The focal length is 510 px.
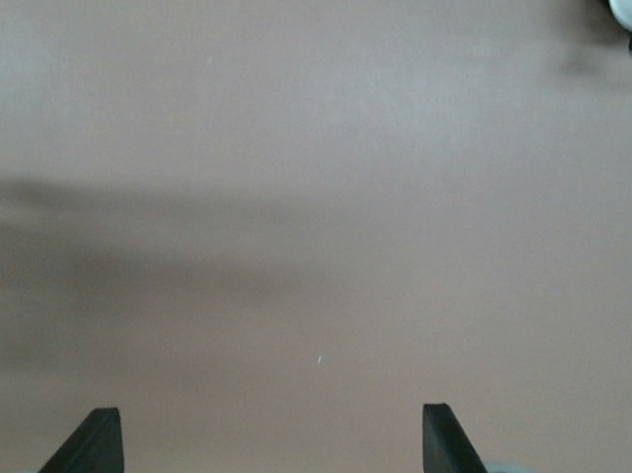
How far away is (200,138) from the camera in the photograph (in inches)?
24.43

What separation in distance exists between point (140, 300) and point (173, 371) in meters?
0.106

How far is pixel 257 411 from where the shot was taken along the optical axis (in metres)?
0.691

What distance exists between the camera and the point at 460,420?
2.250ft

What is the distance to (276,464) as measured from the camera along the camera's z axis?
0.705m

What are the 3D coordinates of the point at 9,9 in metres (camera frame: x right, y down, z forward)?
(-0.366, -0.271, 0.595)

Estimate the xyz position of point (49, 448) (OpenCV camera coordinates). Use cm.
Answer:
(-37.3, 29.7, 71.1)

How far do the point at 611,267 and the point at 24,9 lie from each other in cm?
78.1

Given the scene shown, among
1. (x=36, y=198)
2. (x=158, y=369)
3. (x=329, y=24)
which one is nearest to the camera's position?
(x=329, y=24)

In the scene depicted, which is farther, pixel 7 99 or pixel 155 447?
pixel 155 447

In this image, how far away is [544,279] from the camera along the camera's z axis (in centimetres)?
64.4

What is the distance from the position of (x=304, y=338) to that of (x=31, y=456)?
1.403 ft

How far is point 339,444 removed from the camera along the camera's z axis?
697 mm

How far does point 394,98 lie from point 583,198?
0.261 metres

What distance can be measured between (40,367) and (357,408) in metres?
0.432

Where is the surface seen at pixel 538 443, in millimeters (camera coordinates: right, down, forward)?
(298, 277, 689)

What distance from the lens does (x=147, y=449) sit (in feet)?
2.317

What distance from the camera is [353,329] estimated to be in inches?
26.16

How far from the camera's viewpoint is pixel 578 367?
2.185ft

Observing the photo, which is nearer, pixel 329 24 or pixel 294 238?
pixel 329 24

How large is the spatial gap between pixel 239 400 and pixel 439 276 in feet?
1.021

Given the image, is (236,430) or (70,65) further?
(236,430)

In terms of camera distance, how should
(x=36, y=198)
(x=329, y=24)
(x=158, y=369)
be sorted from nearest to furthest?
(x=329, y=24) < (x=36, y=198) < (x=158, y=369)
